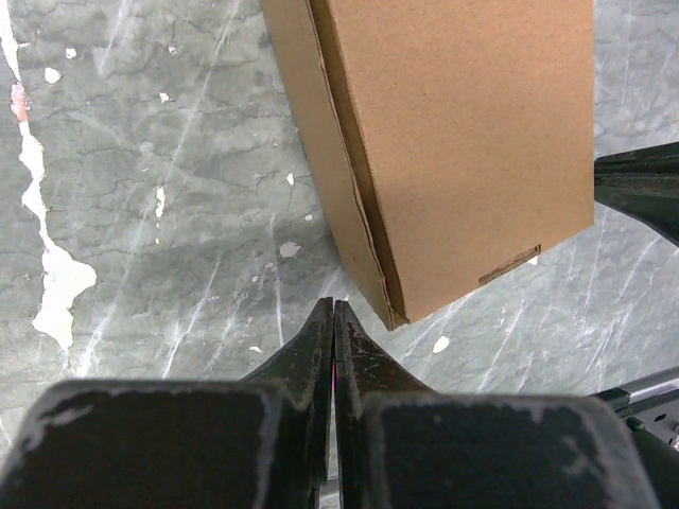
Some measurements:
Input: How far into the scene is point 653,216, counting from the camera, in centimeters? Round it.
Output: Around 16 centimeters.
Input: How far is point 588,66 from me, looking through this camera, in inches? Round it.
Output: The camera is 5 inches from point 588,66.
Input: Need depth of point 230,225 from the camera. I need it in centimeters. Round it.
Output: Point 230,225 sits about 16 centimeters away.
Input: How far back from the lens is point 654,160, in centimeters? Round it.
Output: Roughly 15 centimeters.
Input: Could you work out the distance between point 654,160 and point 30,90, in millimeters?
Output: That's roughly 210 millimeters.
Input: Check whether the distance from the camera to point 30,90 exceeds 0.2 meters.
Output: no
